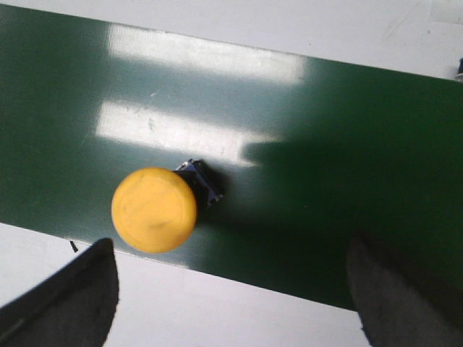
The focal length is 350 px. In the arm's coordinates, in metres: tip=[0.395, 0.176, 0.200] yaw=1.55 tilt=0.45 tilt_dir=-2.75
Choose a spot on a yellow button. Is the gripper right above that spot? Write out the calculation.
Yellow button: at (153, 209)
Spot straight below the gripper: (265, 224)
Offset right in the image ≈ -0.037 m
Offset up in the image ≈ 0.016 m
Image right, in the arm's axes = (cos(yaw), sin(yaw)) = (cos(1.55), sin(1.55)) = (0.021, 1.000)
Image up, in the arm's axes = (-sin(yaw), cos(yaw)) = (-1.000, 0.021)
Move = offset right * image right + offset up * image up = -0.037 * (0.021, 1.000) + 0.016 * (-1.000, 0.021) = (-0.017, -0.037) m
Goal = tip + move = (0.395, 0.176) + (-0.017, -0.037) = (0.378, 0.139) m
Distance to move = sqrt((-0.017)^2 + (-0.037)^2) = 0.041 m
Lined up (within 0.02 m)? 0.041 >= 0.02, so no
